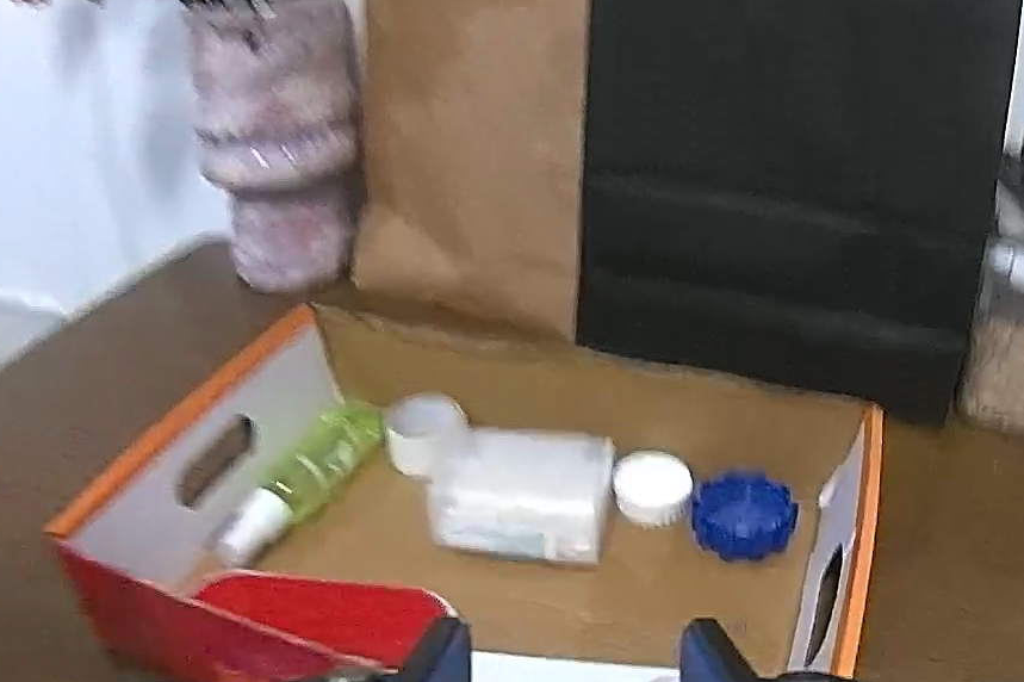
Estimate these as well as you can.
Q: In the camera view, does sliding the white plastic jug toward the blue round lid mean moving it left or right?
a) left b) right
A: b
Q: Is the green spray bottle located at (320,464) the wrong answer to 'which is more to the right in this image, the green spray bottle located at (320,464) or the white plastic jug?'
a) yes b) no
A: a
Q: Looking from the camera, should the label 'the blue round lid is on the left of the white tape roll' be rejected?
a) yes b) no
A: a
